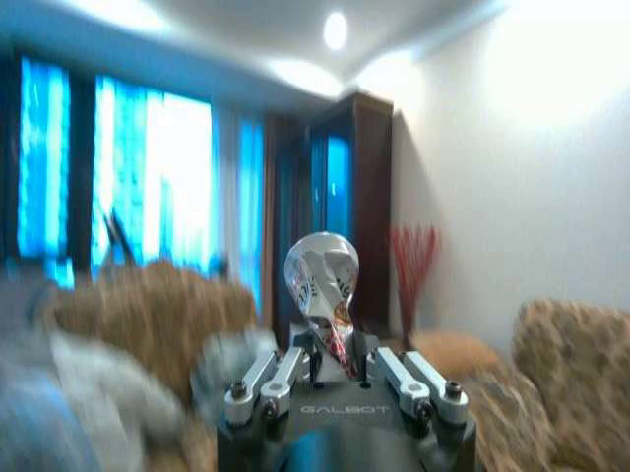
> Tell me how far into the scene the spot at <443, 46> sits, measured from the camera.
I'd say 242.0cm.
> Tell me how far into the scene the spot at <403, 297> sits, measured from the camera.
I'd say 239.3cm.
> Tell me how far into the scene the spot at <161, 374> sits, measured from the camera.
I'd say 149.3cm.
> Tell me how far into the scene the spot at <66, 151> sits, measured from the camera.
I'd say 301.8cm.
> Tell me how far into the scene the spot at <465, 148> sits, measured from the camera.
I'd say 224.6cm.
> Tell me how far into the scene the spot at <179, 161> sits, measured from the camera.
I'd say 355.4cm.
